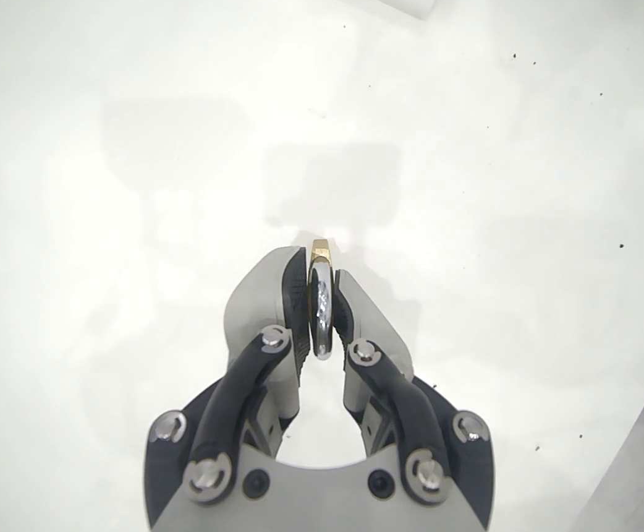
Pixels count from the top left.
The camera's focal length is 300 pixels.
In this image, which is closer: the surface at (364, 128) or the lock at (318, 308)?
The lock at (318, 308)

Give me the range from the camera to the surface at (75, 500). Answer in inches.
8.1 inches

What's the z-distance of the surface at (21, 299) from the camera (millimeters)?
169 millimeters

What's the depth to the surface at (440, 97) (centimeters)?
14.6 centimeters

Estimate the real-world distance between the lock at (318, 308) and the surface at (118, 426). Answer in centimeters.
19.1 centimeters

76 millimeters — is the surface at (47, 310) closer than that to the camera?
No

